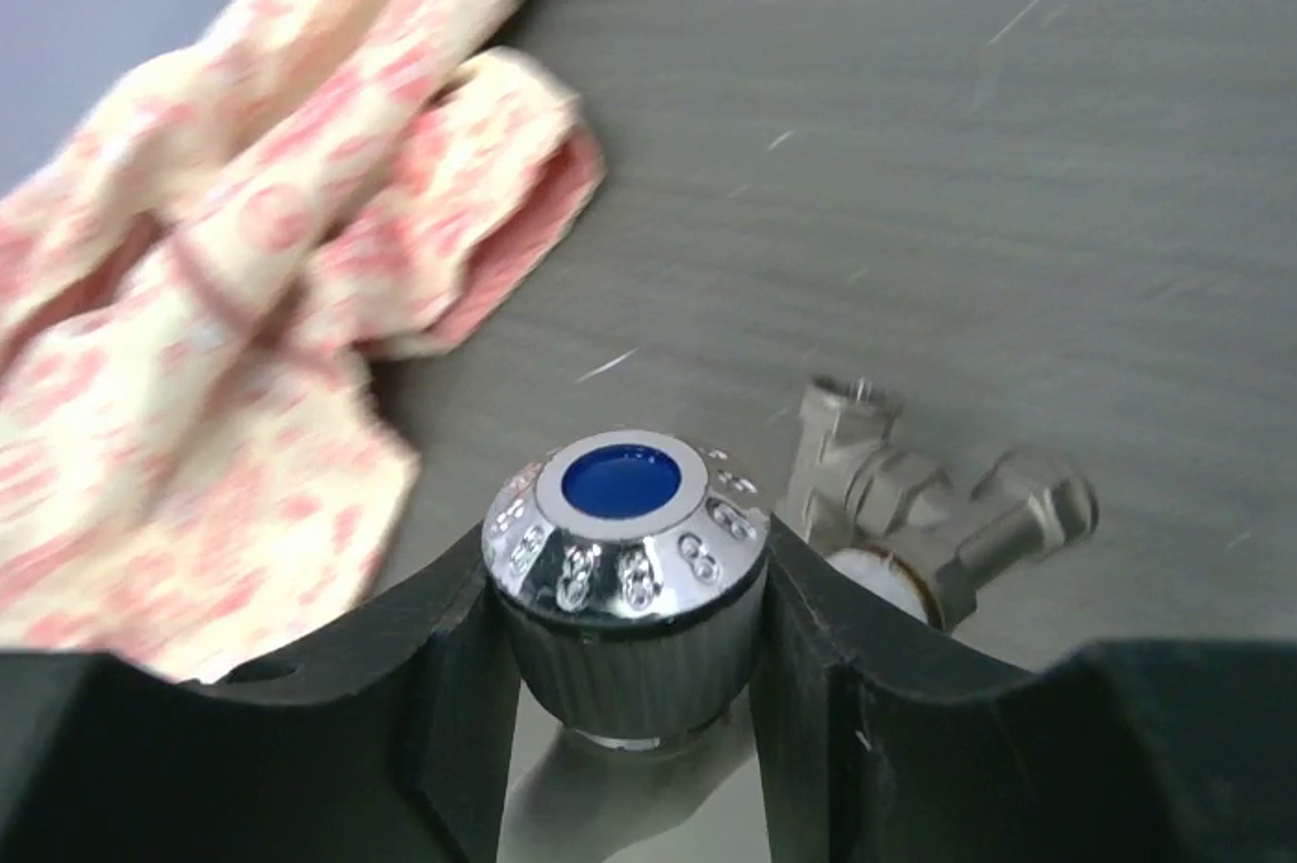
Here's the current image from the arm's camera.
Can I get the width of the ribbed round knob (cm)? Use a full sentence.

The true width of the ribbed round knob is 3.6 centimeters.

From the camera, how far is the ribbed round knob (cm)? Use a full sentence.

Along the camera's viewing axis, the ribbed round knob is 10.4 centimeters out.

